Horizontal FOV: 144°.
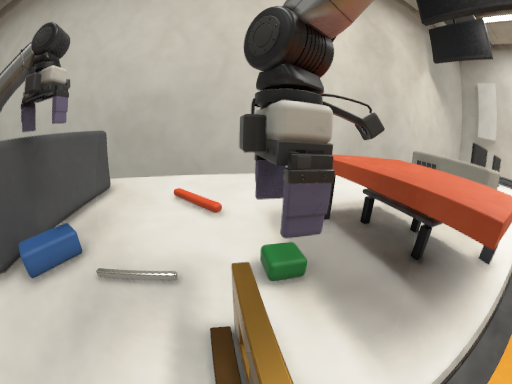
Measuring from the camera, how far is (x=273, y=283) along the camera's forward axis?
0.898ft

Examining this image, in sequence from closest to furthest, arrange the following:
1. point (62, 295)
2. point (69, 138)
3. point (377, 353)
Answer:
point (377, 353) → point (62, 295) → point (69, 138)

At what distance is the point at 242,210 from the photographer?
21.38 inches

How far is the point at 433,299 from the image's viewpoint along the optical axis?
0.195m

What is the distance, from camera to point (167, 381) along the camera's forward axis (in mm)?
118

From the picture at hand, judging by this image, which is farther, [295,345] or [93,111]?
[93,111]

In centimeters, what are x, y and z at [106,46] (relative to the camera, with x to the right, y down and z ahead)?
(-164.2, -159.8, 140.2)

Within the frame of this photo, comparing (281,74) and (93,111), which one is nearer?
(281,74)

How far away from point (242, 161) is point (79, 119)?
1.971 meters

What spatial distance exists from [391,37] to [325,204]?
12.032 feet

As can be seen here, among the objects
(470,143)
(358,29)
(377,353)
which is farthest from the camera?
(470,143)

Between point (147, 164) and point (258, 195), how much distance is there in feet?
6.655

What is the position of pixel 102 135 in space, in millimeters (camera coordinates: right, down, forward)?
(-579, -213, 598)

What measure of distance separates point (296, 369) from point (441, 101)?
15.771 ft

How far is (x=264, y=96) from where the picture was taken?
171 millimetres

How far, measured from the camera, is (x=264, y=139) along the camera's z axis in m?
0.185

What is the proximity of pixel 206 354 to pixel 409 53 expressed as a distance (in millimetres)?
4117

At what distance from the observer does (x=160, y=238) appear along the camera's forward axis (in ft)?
1.234

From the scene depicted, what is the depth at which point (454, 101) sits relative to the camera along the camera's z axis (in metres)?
2.676

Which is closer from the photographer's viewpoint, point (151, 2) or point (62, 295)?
point (62, 295)

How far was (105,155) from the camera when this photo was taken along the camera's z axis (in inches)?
25.00

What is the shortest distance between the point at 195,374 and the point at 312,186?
206 millimetres

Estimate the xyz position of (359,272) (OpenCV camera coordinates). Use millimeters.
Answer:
(170, 132, 288)
